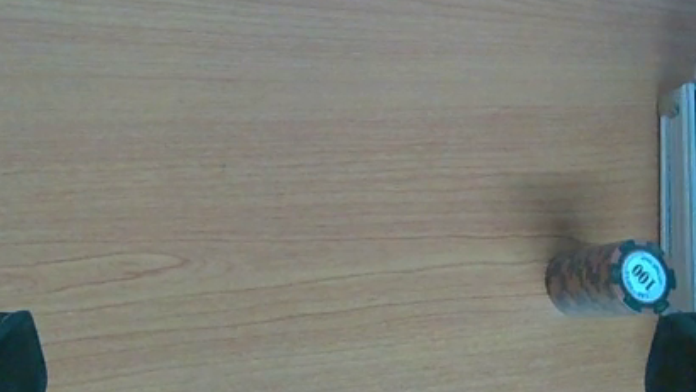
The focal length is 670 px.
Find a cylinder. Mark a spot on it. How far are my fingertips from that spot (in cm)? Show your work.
Where the fingertips would meet: at (344, 352), depth ≈ 9.5 cm
Cylinder: at (620, 279), depth ≈ 34.4 cm
Ahead = object depth - fingertip depth = 34.4 - 9.5 = 24.9 cm
Right of the fingertips ≈ 14.5 cm
Down from the fingertips ≈ 5.2 cm
Distance = √(ahead² + right² + down²) = √(24.9² + 14.5² + 5.2²) = 29.3 cm
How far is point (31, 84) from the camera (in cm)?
36.2
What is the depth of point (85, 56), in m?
0.375
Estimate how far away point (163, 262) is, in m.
0.351
